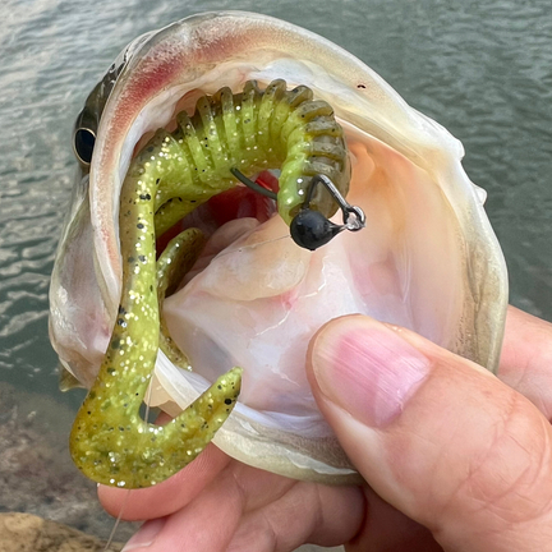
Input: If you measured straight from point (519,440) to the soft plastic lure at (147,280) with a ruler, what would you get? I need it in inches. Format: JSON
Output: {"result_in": 2.6}
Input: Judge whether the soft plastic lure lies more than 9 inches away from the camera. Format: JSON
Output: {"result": false}
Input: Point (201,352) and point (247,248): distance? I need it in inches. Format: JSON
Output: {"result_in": 0.8}
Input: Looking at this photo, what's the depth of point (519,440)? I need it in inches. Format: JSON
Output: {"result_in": 6.2}
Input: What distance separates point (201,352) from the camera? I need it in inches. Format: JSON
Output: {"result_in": 6.9}
